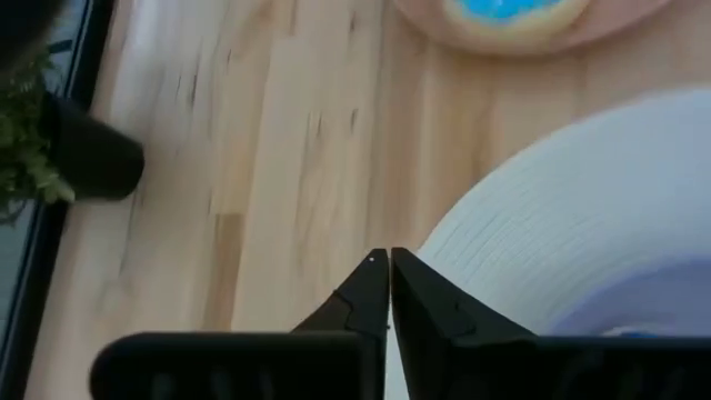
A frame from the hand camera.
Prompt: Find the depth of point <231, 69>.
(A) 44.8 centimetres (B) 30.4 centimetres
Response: (B) 30.4 centimetres

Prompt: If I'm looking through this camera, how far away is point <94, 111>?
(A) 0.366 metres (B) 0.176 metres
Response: (A) 0.366 metres

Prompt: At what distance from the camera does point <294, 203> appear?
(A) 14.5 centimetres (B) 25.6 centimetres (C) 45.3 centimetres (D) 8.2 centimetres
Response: (B) 25.6 centimetres

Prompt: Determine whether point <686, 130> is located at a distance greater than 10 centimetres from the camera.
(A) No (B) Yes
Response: (B) Yes

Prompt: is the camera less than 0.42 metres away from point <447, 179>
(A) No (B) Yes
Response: (B) Yes

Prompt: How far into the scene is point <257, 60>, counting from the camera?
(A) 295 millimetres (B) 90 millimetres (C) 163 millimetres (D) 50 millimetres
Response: (A) 295 millimetres

